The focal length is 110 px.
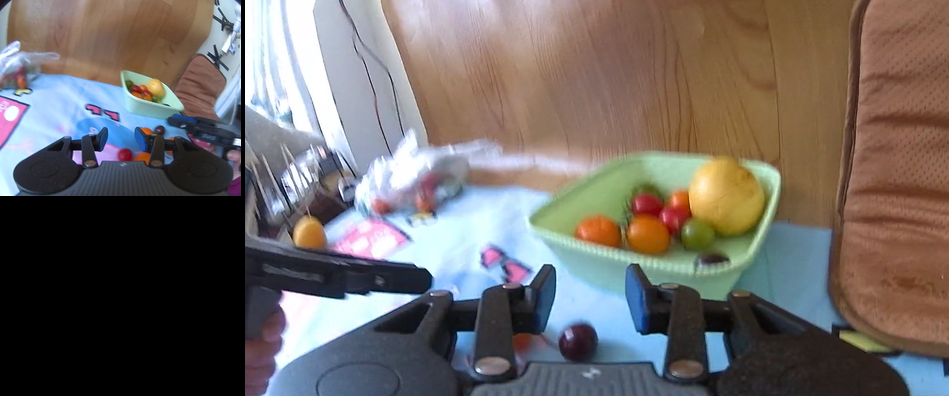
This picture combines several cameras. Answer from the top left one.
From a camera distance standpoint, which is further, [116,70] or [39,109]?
[116,70]

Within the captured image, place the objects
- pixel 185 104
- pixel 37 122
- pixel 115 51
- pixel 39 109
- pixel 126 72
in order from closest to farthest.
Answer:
pixel 37 122
pixel 39 109
pixel 115 51
pixel 126 72
pixel 185 104

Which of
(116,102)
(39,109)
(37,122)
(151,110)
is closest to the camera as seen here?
(37,122)

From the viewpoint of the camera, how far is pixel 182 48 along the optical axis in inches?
12.69

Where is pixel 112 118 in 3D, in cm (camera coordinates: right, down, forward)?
(-2.3, 3.2, 23.7)

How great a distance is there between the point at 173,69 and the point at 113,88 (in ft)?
0.813

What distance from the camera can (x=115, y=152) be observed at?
177mm

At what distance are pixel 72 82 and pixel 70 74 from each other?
0.055 metres

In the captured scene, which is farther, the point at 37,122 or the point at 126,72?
the point at 126,72

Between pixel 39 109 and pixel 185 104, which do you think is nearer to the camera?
pixel 39 109

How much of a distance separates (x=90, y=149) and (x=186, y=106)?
0.417 metres

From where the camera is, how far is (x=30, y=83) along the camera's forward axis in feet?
0.741

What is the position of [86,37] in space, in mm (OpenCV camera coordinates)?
(-112, -199, 285)

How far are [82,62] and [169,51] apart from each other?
0.985 feet

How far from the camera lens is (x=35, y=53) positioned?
0.708 ft

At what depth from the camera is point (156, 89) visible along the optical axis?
337mm

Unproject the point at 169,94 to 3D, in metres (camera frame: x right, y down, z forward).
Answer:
(0.153, -0.030, 0.354)

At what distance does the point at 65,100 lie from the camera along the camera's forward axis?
0.228 metres

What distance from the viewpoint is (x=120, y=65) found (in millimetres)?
367

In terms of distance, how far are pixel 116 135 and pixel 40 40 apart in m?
0.387

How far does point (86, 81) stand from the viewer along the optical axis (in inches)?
12.22

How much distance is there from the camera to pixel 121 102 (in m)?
0.291

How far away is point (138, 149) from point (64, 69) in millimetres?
317
